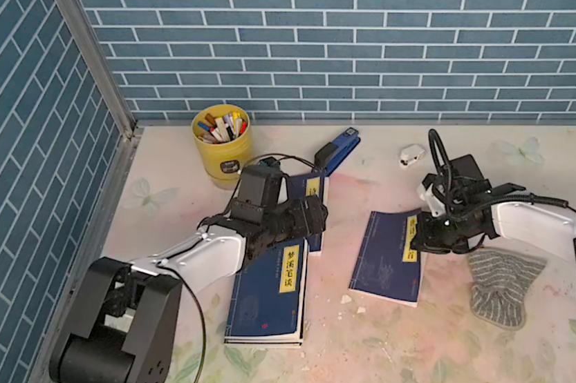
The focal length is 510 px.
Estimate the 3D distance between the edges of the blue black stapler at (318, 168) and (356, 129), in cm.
13.4
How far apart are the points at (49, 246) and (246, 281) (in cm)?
38.3
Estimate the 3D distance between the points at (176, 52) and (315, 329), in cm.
66.1
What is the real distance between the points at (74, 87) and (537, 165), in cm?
102.1
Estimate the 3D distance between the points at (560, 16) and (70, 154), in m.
1.042
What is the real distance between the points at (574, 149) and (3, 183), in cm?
116.3
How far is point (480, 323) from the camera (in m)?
0.920
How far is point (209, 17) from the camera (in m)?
1.047
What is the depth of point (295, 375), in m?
0.856
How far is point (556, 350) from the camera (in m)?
0.889
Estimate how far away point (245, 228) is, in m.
0.703
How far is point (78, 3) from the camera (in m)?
1.008
